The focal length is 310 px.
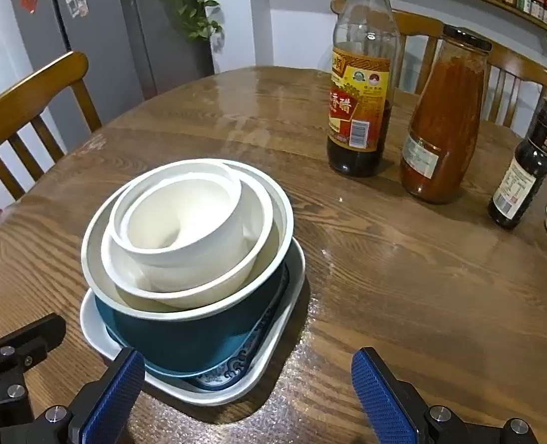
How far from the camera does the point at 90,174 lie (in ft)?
1.17

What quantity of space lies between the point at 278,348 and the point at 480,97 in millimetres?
276

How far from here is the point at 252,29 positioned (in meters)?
1.16

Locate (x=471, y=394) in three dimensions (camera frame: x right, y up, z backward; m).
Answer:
(0.149, -0.117, -0.164)

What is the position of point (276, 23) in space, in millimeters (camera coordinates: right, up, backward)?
(34, 948, -1240)

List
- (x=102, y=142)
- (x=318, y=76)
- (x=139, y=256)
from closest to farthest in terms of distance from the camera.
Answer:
(x=139, y=256) < (x=102, y=142) < (x=318, y=76)

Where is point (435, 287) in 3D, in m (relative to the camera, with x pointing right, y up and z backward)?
(0.138, -0.050, -0.229)

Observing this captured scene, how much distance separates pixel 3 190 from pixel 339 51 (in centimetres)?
171.5

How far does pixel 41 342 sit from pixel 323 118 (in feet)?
1.39

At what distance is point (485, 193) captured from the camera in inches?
12.64

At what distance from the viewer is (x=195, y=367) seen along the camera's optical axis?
0.524 feet

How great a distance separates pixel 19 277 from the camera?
24.0 cm

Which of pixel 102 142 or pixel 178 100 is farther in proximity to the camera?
pixel 178 100

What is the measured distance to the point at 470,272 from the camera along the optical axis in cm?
23.9

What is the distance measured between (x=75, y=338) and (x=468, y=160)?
390 mm

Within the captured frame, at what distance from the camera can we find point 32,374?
0.17 meters

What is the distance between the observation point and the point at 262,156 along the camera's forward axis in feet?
1.17

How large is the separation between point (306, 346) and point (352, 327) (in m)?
0.04

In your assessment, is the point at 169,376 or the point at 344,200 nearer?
the point at 169,376

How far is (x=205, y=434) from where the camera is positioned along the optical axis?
0.506 feet

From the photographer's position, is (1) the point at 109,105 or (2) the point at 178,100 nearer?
(2) the point at 178,100

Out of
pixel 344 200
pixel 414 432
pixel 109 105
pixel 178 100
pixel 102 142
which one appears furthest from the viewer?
pixel 109 105

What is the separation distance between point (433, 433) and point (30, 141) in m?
1.96
